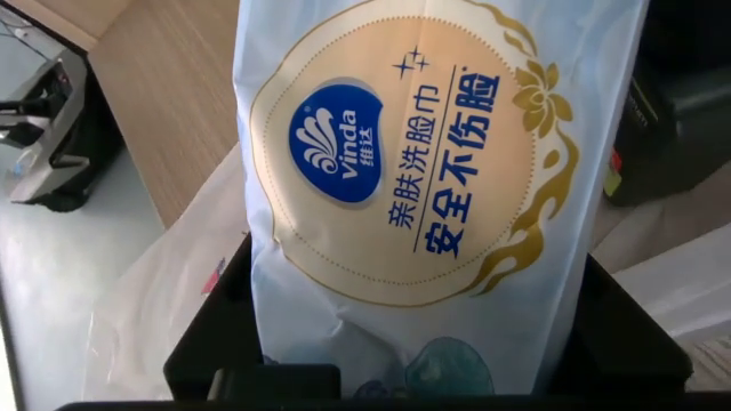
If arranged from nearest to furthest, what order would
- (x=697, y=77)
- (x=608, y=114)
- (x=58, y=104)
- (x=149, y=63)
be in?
1. (x=608, y=114)
2. (x=697, y=77)
3. (x=149, y=63)
4. (x=58, y=104)

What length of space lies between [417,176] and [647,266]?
17.6 centimetres

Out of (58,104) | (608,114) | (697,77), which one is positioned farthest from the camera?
(58,104)

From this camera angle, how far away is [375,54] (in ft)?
0.216

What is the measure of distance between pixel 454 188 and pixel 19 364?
1.908 metres

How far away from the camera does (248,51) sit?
0.070 metres

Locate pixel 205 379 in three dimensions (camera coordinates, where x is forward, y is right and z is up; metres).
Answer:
(0.069, -0.030, -0.032)

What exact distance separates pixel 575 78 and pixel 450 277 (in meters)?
0.040

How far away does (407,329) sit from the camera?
0.070 meters

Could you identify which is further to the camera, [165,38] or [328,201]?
[165,38]

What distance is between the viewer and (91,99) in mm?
1278

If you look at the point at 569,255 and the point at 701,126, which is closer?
the point at 569,255

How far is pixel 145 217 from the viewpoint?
126.1cm

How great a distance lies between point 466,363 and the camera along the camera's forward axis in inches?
2.81

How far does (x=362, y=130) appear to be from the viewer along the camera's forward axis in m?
0.068

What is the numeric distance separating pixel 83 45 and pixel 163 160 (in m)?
0.258

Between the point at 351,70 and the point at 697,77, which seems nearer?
the point at 351,70

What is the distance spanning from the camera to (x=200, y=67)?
36.9 centimetres

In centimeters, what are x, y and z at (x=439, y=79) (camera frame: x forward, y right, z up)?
(6.5, 1.3, 2.2)

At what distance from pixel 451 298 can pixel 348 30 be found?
5.2cm

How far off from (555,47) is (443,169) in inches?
1.06

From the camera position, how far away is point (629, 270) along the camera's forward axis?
7.21 inches

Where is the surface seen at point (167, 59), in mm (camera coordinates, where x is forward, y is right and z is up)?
(397, -211, 155)
